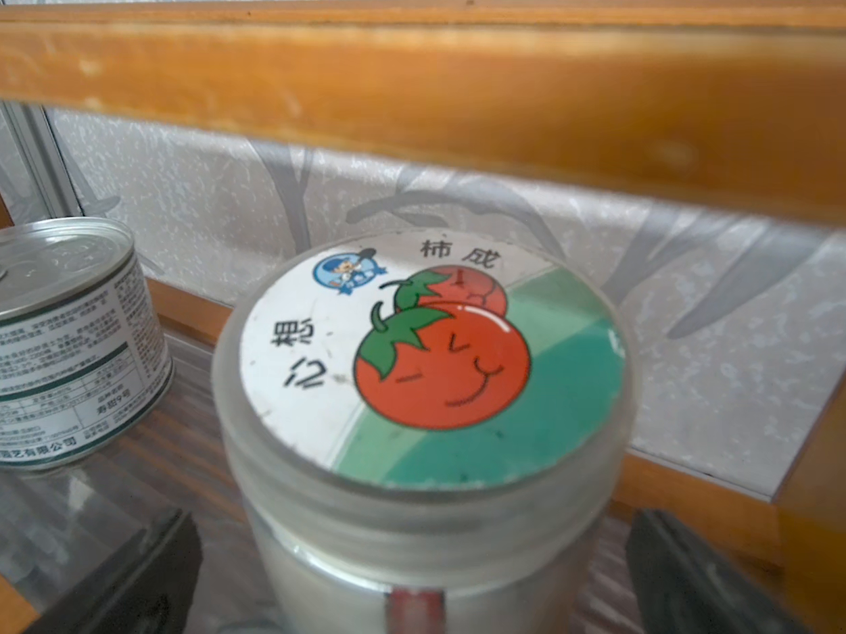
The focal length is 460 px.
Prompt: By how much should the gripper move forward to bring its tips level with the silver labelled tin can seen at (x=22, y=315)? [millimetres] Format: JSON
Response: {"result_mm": 61}

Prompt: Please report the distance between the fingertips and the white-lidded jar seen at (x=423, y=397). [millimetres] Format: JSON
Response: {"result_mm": 34}

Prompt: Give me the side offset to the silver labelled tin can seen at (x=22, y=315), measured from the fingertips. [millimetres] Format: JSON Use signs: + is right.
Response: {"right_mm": -127}

